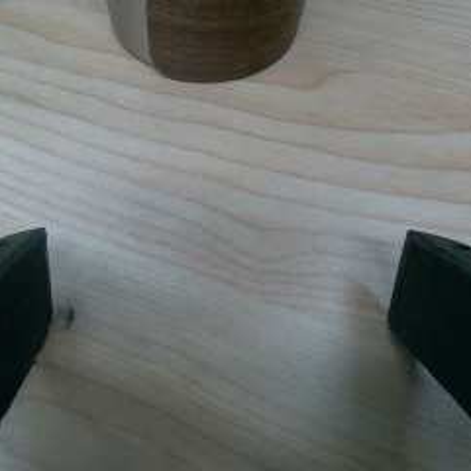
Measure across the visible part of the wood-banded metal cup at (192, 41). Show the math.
True span: about 5.7 cm
Endpoints: (120, 41), (293, 41)
Span in pixels = 293 - 120 = 173 px
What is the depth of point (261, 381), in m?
0.097
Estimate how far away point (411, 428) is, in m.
0.092
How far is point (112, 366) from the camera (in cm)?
9.8
